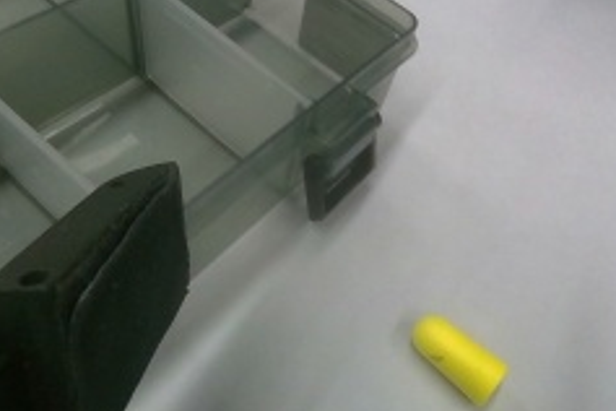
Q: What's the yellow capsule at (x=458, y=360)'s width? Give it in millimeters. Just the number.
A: 12
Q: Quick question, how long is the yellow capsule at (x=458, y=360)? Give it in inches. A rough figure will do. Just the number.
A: 1
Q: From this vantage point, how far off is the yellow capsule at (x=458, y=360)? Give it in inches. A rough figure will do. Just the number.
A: 5
